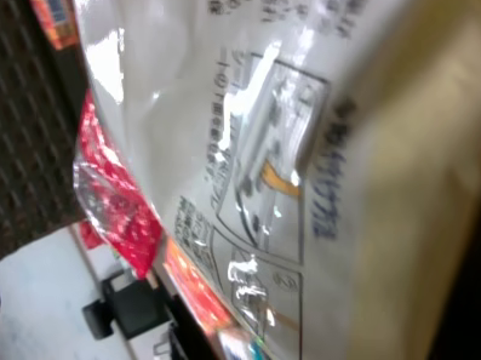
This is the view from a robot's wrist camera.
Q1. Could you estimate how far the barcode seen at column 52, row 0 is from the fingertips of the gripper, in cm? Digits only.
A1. 33.2

